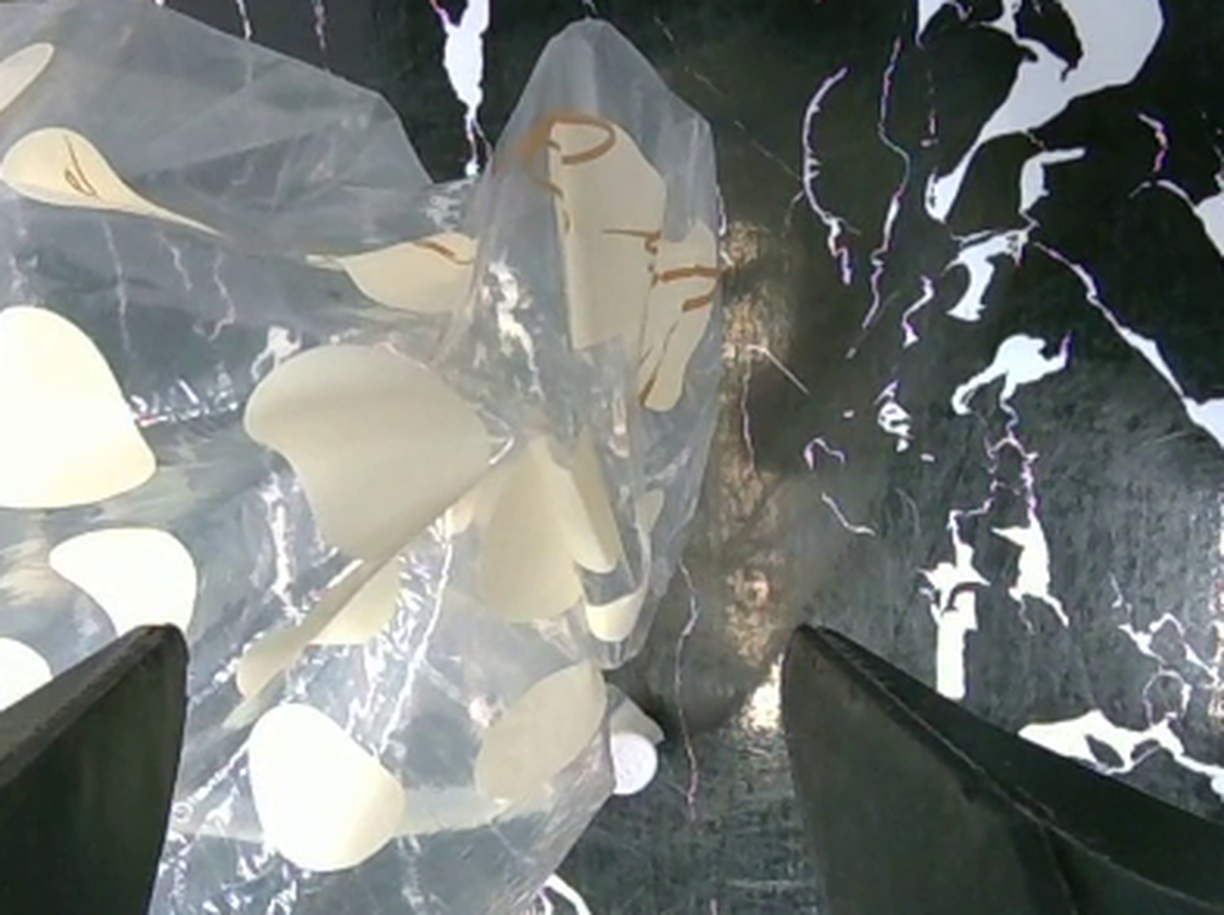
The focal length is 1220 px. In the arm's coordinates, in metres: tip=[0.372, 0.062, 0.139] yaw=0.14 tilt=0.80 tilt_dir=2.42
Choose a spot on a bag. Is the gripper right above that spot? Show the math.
Bag: at (250, 387)
Where the gripper would land: (603, 579)
Error right in the image ~ -0.033 m
Error up in the image ~ 0.031 m
Image right, in the arm's axes = (cos(yaw), sin(yaw)) = (cos(0.14), sin(0.14)) = (0.990, 0.140)
Image up, in the arm's axes = (-sin(yaw), cos(yaw)) = (-0.140, 0.990)
Move = error right * image right + error up * image up = -0.033 * (0.990, 0.140) + 0.031 * (-0.140, 0.990) = (-0.037, 0.026) m
New position = tip + move = (0.372, 0.062) + (-0.037, 0.026) = (0.335, 0.088) m
Distance to move = sqrt((-0.037)**2 + 0.026**2) = 0.045 m
Lined up (within 0.02 m)? 0.045 >= 0.02, so no
